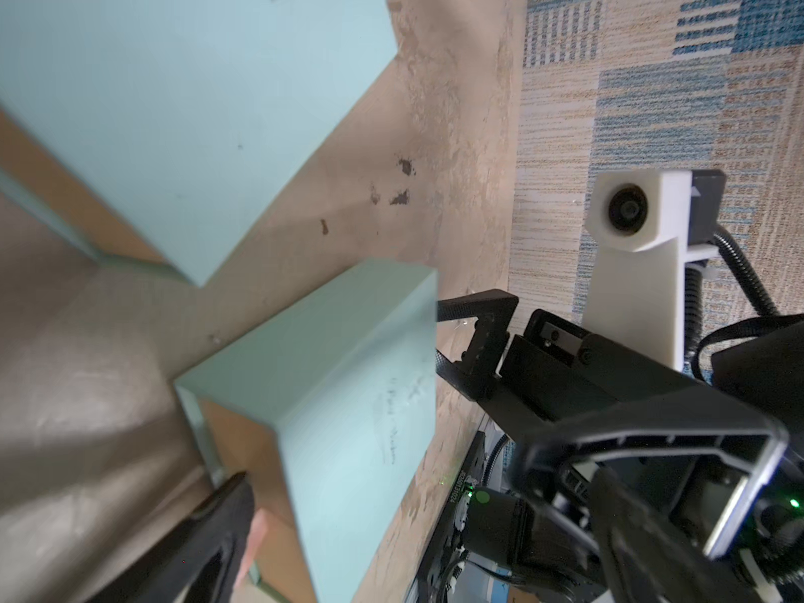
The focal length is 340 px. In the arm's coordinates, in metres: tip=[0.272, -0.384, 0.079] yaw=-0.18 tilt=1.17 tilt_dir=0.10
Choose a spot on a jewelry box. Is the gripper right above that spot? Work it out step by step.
Jewelry box: at (341, 376)
Going straight down, the gripper lands at: (357, 460)
Offset right in the image ≈ -0.006 m
Offset up in the image ≈ 0.029 m
Image right, in the arm's axes = (cos(yaw), sin(yaw)) = (cos(-0.18), sin(-0.18)) = (0.984, -0.179)
Image up, in the arm's axes = (-sin(yaw), cos(yaw)) = (0.179, 0.984)
Move = offset right · image right + offset up · image up = -0.006 · (0.984, -0.179) + 0.029 · (0.179, 0.984) = (-0.001, 0.030) m
Goal = tip + move = (0.272, -0.384) + (-0.001, 0.030) = (0.271, -0.354) m
Distance to move = √((-0.001)² + 0.030²) = 0.030 m
Lined up (within 0.02 m)? 0.030 ≥ 0.02, so no
